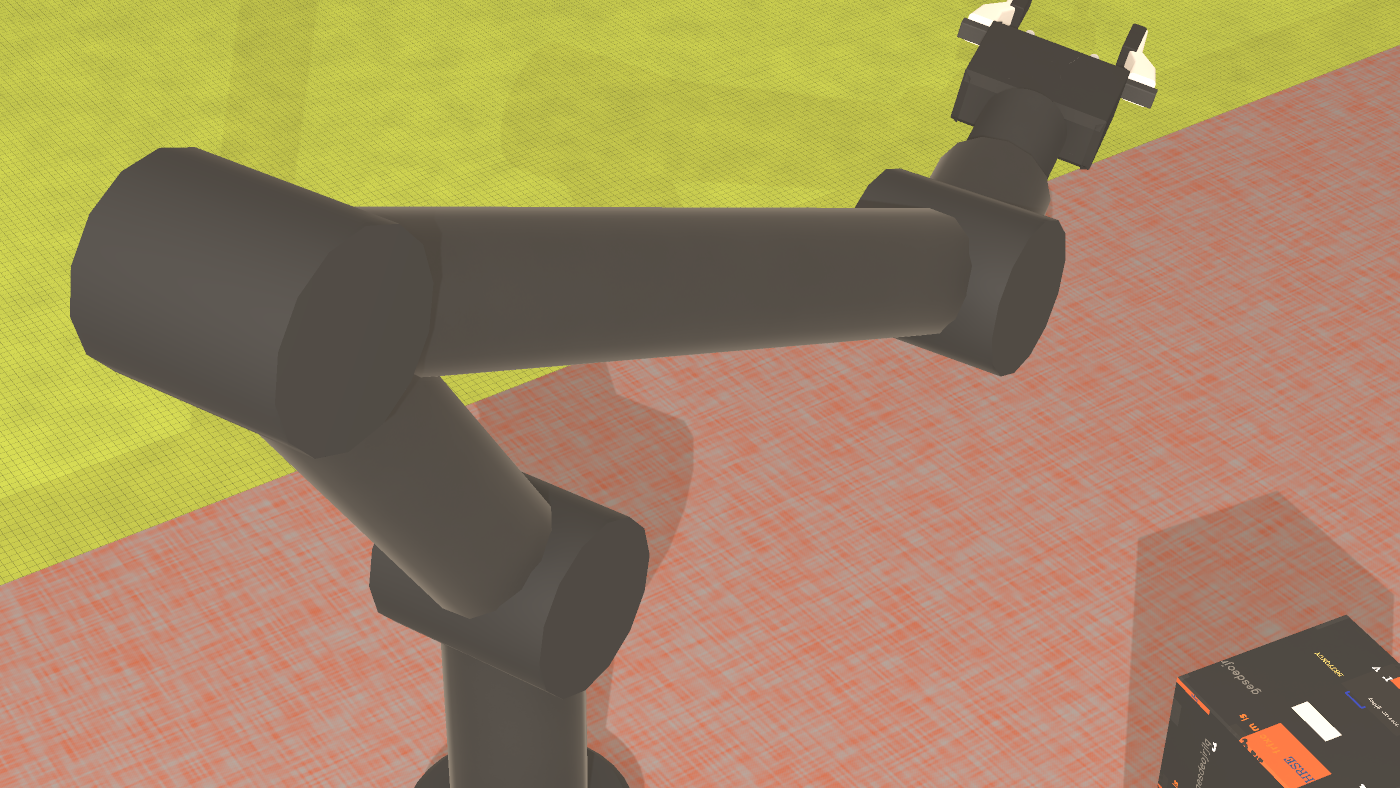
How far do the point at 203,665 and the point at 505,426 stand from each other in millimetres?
224

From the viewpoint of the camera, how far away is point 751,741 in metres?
1.061

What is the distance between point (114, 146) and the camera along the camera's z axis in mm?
3146

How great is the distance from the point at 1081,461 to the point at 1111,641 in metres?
0.137

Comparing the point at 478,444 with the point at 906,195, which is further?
the point at 906,195

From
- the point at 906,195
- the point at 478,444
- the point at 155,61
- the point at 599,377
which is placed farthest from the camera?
the point at 155,61

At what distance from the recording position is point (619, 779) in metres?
0.993

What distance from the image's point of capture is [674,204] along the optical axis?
3052 mm

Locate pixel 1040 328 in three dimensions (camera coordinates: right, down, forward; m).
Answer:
(0.152, -0.029, 1.068)

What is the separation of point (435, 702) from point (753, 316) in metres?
0.290

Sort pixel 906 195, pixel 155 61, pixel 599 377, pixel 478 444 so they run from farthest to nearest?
pixel 155 61, pixel 599 377, pixel 906 195, pixel 478 444

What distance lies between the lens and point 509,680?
0.900 metres

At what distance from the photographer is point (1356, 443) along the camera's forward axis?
124.6 centimetres

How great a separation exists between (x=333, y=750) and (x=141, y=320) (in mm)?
408

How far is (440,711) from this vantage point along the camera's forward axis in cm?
107.3

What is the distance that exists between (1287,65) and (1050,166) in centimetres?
238.2

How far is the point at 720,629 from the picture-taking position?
112.1 centimetres

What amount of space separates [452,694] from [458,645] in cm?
3.9

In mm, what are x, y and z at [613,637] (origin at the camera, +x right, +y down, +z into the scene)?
(-33, 92, 908)

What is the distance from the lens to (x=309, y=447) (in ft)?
2.263

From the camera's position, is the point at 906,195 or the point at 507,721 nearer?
the point at 507,721

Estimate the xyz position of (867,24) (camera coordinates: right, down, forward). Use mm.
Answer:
(242, -534, 3460)
